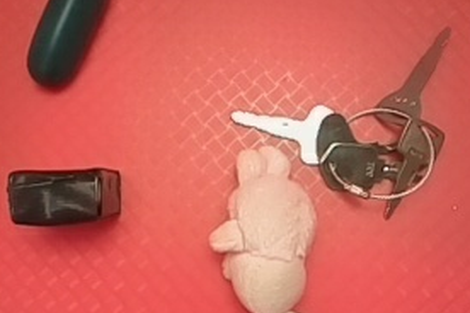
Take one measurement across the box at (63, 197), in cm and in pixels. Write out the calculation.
Actual size: about 2.6 cm
Endpoints: (63, 171), (64, 225)
Size in pixels = sqrt((64 - 63)^2 + (225 - 171)^2) = 54 px
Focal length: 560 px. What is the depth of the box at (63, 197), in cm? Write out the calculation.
Depth = focal length * actual size / size in pixels = 560 * 2.6 / 54 = 27.0 cm
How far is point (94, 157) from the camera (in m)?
0.299
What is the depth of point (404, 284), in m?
0.288
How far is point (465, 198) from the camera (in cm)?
29.2
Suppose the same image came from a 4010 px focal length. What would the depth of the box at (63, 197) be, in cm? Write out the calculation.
Depth = focal length * actual size / size in pixels = 4010 * 2.6 / 54 = 193.1 cm
